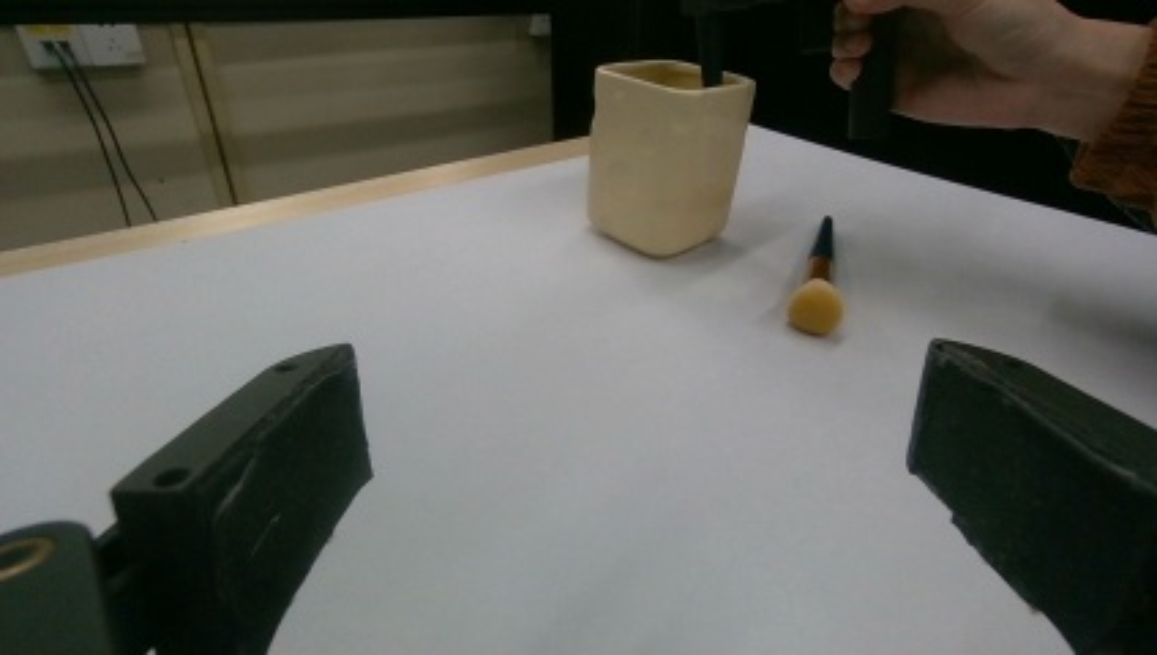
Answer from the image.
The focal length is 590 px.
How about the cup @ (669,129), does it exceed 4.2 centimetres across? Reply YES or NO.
YES

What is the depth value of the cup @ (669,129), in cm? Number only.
34.3

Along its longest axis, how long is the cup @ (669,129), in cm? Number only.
13.5

